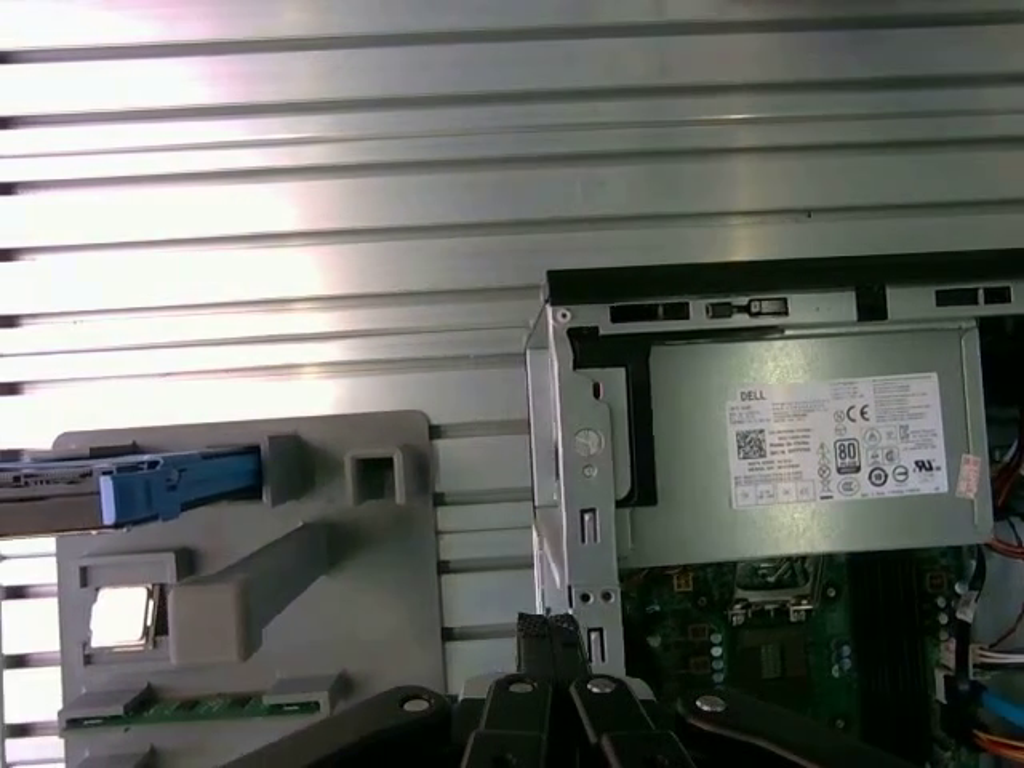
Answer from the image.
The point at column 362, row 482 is 3.4 centimetres above the table.
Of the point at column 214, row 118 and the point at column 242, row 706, the point at column 214, row 118 is lower.
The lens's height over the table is 37.4 centimetres.
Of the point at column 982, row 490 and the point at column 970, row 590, the point at column 970, row 590 is lower.
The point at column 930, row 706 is 1.8 centimetres above the table.
